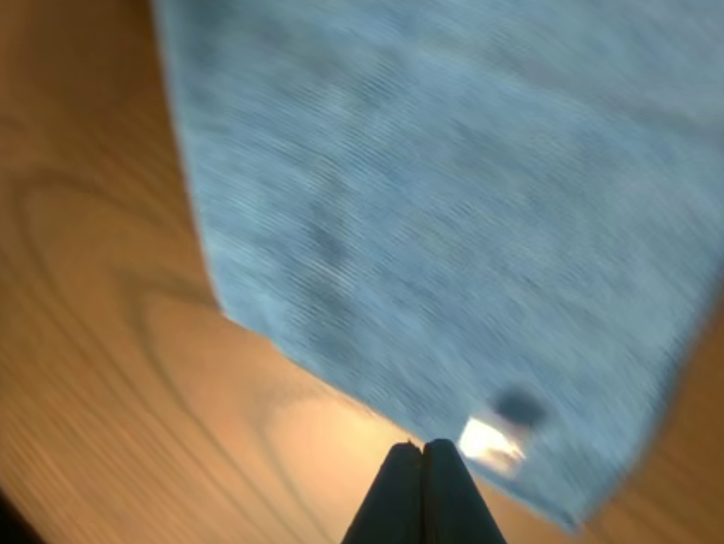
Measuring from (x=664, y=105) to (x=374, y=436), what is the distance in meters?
0.17

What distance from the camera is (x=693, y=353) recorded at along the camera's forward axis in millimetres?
177

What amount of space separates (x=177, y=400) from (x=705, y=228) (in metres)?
0.25

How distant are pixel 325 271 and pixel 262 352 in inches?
2.01

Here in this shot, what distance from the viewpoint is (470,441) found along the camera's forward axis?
0.21m

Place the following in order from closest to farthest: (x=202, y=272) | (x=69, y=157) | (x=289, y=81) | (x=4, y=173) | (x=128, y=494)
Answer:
(x=289, y=81) < (x=202, y=272) < (x=128, y=494) < (x=69, y=157) < (x=4, y=173)

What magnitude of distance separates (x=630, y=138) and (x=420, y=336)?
107 millimetres

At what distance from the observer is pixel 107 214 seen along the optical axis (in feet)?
1.02

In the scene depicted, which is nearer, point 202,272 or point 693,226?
point 693,226

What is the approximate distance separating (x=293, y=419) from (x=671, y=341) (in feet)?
0.53

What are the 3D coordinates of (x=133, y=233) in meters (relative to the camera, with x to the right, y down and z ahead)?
(-0.118, -0.020, 0.301)

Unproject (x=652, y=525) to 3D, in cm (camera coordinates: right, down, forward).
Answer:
(10.1, 8.8, 18.3)

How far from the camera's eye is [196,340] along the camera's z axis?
28.1cm

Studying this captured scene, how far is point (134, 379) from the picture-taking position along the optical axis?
0.30 metres

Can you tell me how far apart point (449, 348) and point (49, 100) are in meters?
0.27

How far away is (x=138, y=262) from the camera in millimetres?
299

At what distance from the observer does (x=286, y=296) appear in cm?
25.2

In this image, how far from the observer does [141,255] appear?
0.980 feet

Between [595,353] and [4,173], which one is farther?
[4,173]

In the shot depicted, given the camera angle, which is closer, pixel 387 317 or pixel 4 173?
pixel 387 317

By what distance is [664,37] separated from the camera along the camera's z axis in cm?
18.2

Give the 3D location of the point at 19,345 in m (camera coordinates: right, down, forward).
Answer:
(-0.200, 0.043, 0.345)

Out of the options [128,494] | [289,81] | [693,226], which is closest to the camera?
[693,226]
